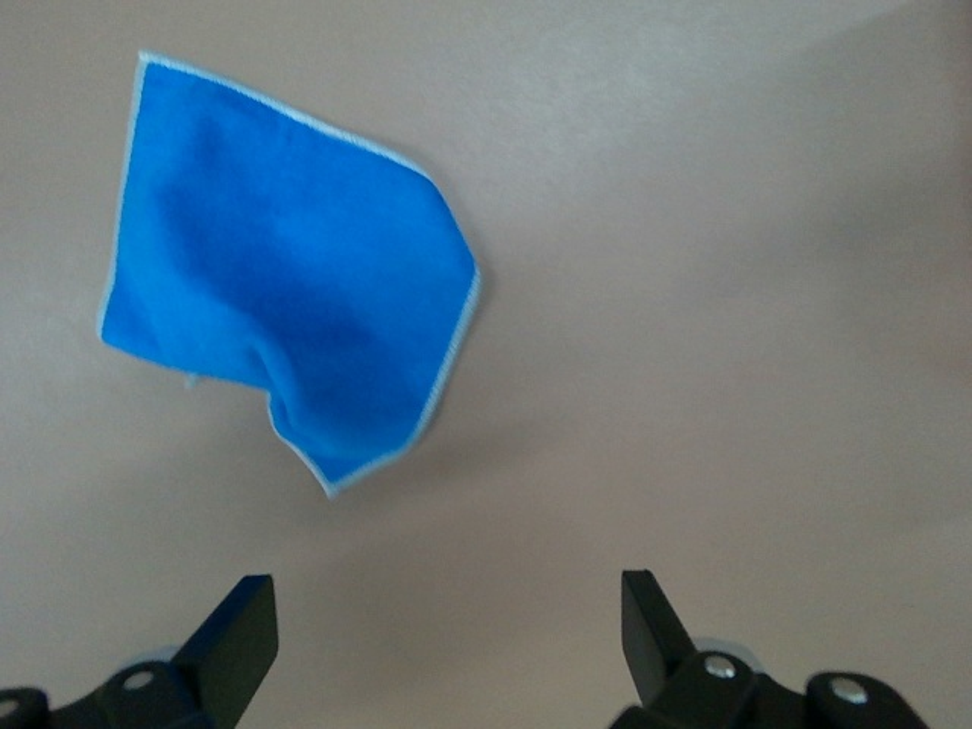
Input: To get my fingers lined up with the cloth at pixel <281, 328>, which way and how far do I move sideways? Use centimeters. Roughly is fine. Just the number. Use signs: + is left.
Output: 11
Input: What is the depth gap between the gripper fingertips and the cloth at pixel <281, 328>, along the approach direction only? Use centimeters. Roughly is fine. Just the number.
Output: 19
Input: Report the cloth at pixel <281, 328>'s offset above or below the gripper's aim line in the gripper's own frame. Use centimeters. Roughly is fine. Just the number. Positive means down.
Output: -6
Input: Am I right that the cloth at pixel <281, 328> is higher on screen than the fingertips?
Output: yes
